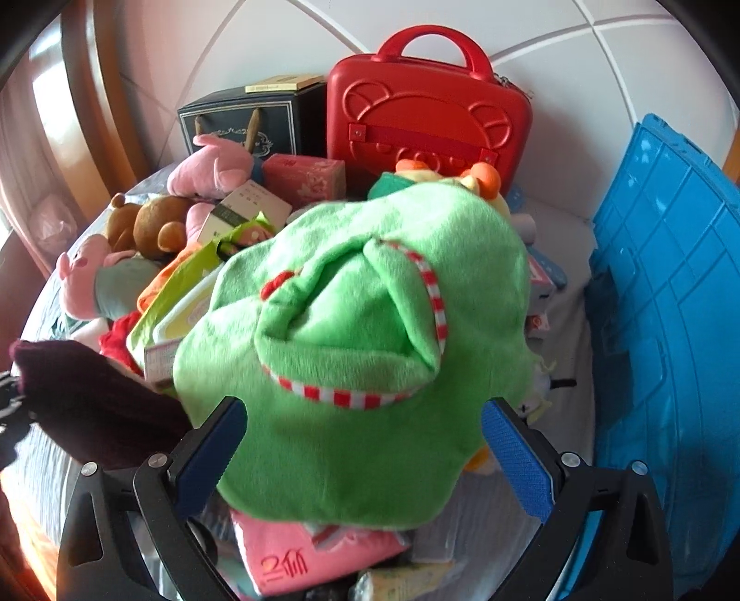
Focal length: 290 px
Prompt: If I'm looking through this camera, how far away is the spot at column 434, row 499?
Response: roughly 121 millimeters

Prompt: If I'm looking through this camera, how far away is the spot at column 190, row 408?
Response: roughly 134 millimeters

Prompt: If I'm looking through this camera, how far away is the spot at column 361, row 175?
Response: roughly 391 millimeters

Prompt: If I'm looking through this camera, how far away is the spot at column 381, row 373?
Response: roughly 123 millimeters

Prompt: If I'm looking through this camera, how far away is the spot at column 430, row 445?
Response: roughly 130 millimeters

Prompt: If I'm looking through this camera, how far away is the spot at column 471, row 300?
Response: roughly 139 millimeters

